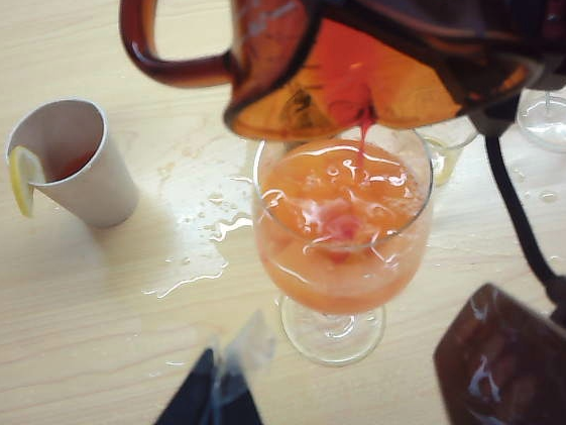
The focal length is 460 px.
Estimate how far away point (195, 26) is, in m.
0.514
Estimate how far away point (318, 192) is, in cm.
20.0
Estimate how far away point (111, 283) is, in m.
0.369
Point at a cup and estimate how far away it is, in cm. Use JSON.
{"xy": [89, 182], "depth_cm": 32.6}
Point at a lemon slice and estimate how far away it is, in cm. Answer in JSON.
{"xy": [26, 170], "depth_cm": 30.6}
